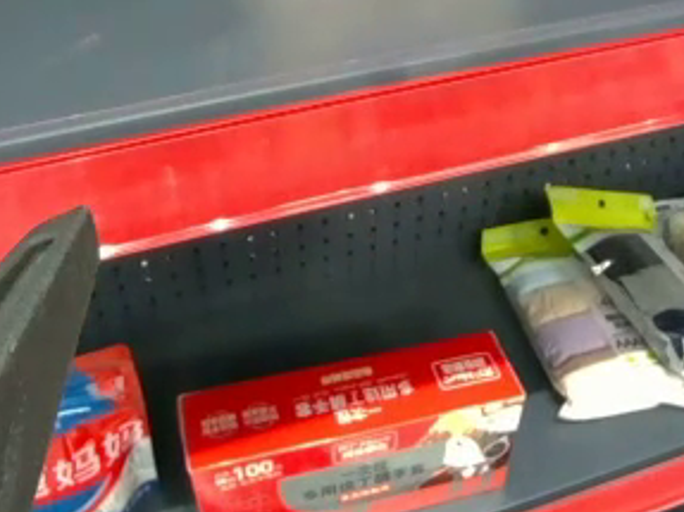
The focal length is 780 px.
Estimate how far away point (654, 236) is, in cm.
75.9
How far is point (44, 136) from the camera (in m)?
0.257
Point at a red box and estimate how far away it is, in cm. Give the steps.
Pixel: (339, 444)
Edge pixels: (192, 477), (520, 408)
Size in the image = sqrt((520 - 192)**2 + (477 - 408)**2) = 335 px
True size ~ 22.9 cm
Distance from the camera = focal length * true size / size in the image = 780 * 22.9 / 335 = 53.3 cm
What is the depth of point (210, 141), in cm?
27.2
